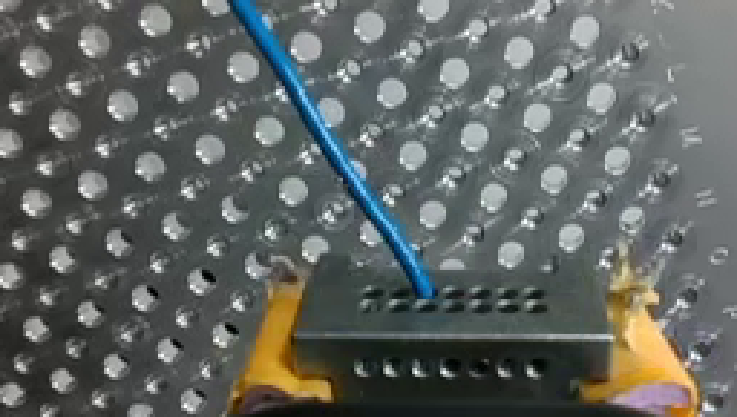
### Report the depth value at the tabletop seen at (15,383).
A: 0.54m
B: 0.94m
C: 0.31m
D: 0.18m
C

### between point (427,214) and the connector seen at (447,332) which is further from camera
A: the connector seen at (447,332)
B: point (427,214)
B

### For this image, determine the depth of point (378,81).
A: 0.27m
B: 0.40m
C: 0.90m
D: 0.60m
A

### If I'm looking through this camera, how far away is point (600,1)?
A: 0.12m
B: 0.25m
B

### From the camera, how far is point (424,194)?
A: 0.28m
B: 0.17m
C: 0.10m
A

### Distance of point (433,214) from the lens?
A: 0.56m
B: 0.28m
C: 1.11m
D: 0.14m
B

